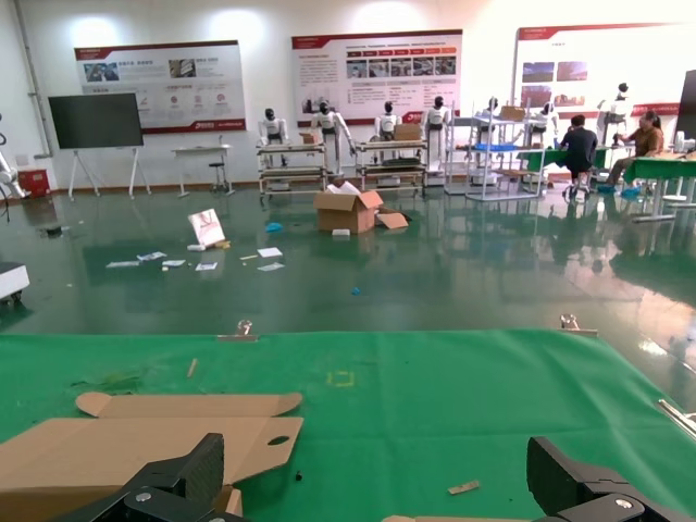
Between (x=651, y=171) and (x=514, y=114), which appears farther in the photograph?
(x=514, y=114)

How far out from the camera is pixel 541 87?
22.610 feet

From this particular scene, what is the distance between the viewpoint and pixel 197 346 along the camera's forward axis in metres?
0.740

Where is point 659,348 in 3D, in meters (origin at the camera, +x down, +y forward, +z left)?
(0.492, 2.446, -1.795)

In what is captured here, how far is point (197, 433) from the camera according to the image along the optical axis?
504mm

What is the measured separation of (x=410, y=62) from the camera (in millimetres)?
7018

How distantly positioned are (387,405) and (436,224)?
4.683 metres

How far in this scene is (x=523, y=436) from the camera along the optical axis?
500mm

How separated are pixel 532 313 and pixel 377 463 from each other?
270.5 centimetres

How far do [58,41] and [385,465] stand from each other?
866.7 cm

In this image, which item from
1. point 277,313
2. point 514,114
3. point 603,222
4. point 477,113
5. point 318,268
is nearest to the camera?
point 277,313

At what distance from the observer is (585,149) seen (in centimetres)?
582.0

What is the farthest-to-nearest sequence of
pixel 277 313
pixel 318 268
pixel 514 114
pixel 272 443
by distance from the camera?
pixel 514 114 > pixel 318 268 > pixel 277 313 > pixel 272 443

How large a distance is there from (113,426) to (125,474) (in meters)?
0.139

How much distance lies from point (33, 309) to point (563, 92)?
7.558 meters

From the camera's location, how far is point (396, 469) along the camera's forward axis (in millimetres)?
459

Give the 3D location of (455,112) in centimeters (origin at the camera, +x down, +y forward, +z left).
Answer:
(-258.5, 726.1, -179.0)

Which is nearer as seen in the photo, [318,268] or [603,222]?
[318,268]

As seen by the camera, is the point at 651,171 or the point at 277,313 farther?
the point at 651,171

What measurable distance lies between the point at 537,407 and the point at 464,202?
19.564ft

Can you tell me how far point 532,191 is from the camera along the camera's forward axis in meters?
6.748

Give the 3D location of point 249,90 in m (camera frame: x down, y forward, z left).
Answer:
(-2.894, 7.098, 1.686)

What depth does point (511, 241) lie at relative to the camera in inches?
175.07
